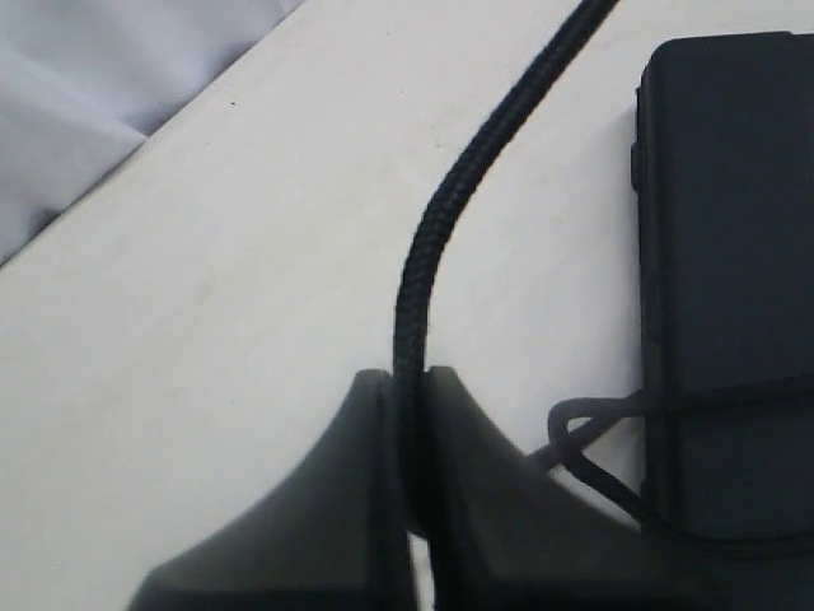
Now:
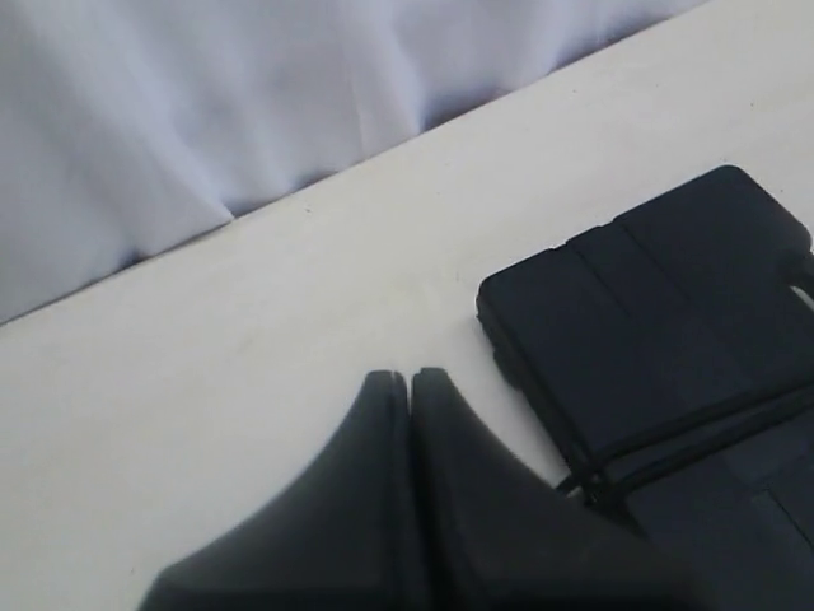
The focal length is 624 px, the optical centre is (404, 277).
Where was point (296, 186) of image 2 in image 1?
[211, 74]
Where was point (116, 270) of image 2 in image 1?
[28, 239]
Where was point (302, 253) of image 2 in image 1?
[241, 162]
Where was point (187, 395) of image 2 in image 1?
[156, 369]
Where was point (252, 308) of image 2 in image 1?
[201, 247]
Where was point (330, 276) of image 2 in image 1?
[283, 183]
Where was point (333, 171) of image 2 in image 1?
[251, 41]
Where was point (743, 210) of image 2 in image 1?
out of view
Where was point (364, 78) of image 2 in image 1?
out of view
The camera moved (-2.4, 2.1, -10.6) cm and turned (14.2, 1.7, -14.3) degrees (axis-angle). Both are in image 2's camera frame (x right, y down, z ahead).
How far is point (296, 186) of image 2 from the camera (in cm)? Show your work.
In image 1: (211, 74)
Lens distortion: small
Corrected for the turn = (211, 74) rotated by (-14.2, -1.7, 14.3) degrees = (237, 192)
Parallax in x = 237 - 296 = -59 px
Pixels from centre = 237 - 404 = -167 px
Depth = (focal length * move right - pixels from centre * move ahead) / parallax = (624 * (-2.4) - (-167) * (-10.6)) / (-59) = (-1497.6 - 1770.2) / (-59) = -3267.8 / (-59) = 55.4 cm
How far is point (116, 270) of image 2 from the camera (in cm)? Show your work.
In image 1: (28, 239)
Lens distortion: small
Corrected for the turn = (28, 239) rotated by (-14.2, -1.7, 14.3) degrees = (6, 298)
Parallax in x = 6 - 116 = -110 px
Pixels from centre = 6 - 404 = -398 px
Depth = (focal length * move right - pixels from centre * move ahead) / parallax = (624 * (-2.4) - (-398) * (-10.6)) / (-110) = (-1497.6 - 4218.8) / (-110) = -5716.4 / (-110) = 52.0 cm
